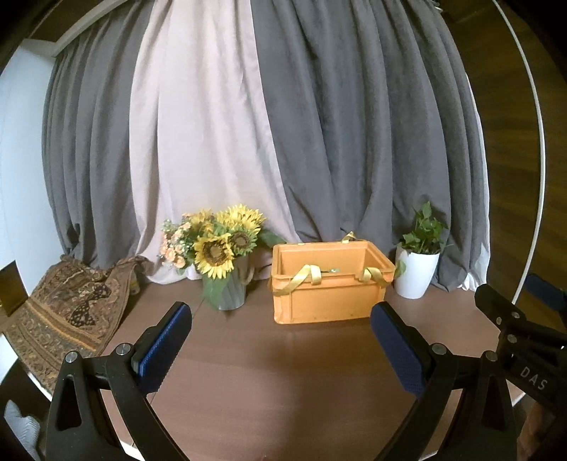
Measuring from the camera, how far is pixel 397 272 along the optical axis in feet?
1.682

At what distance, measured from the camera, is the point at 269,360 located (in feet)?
1.315

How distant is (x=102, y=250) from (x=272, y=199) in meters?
0.667

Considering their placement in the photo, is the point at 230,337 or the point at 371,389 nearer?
the point at 371,389

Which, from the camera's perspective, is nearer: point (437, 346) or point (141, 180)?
point (437, 346)

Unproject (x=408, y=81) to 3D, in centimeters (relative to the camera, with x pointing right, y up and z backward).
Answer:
(37.6, 47.0, -42.8)

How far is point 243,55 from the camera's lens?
0.476 meters

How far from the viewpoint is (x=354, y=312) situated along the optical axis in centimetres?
50.2

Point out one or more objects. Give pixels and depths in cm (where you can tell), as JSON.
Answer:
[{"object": "patterned cloth", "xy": [67, 312]}, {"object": "round brown table", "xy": [276, 369], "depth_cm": 37.9}, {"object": "white potted plant", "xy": [418, 270], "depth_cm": 50.4}, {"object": "orange plastic crate", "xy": [331, 284], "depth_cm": 46.1}]

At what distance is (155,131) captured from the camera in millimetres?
527

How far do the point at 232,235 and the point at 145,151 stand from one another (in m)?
0.420

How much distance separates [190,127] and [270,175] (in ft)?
0.904

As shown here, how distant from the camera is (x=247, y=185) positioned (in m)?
0.595

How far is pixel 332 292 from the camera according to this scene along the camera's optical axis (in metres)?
0.476

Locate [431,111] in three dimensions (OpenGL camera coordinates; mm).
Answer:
(425, 365, -422)

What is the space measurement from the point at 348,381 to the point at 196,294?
1.672 feet

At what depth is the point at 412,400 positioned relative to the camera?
0.847 ft

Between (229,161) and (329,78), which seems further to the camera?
(229,161)
